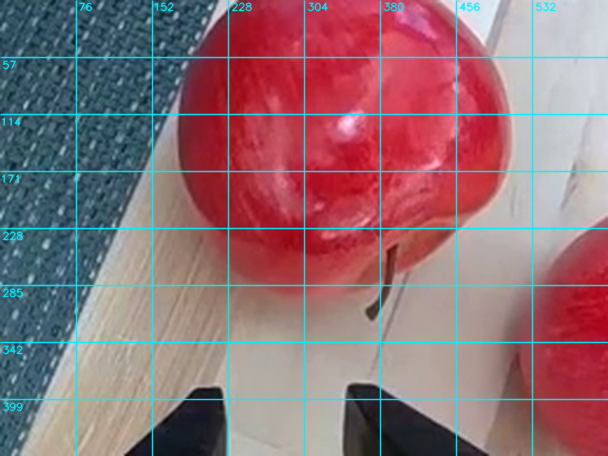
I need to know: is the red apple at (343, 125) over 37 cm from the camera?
no
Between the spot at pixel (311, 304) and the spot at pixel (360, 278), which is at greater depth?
the spot at pixel (311, 304)
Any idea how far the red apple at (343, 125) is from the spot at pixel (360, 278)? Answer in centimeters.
3.9 cm
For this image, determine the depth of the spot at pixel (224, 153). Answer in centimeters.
17.3 cm
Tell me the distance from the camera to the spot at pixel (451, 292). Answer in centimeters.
24.6 cm
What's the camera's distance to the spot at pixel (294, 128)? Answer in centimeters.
17.0 cm
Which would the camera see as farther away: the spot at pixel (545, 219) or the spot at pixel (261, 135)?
the spot at pixel (545, 219)
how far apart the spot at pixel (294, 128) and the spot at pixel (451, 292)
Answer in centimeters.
10.0 cm
